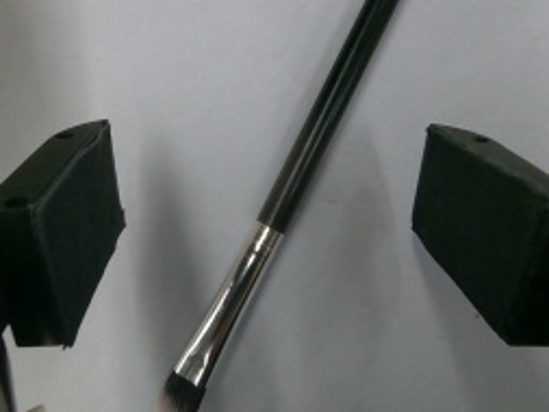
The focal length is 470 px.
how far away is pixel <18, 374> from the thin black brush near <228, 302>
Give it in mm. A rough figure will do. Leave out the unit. 57
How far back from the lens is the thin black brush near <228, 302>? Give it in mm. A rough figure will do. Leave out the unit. 114
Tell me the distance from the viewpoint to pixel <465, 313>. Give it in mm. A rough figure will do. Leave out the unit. 115
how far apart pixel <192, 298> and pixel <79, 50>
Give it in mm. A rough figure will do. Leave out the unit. 69
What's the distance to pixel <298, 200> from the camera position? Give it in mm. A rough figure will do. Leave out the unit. 114
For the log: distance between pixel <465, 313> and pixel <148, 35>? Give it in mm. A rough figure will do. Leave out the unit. 103
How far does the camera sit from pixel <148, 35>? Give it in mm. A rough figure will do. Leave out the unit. 117
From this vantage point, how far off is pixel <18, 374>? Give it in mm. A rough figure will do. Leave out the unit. 114
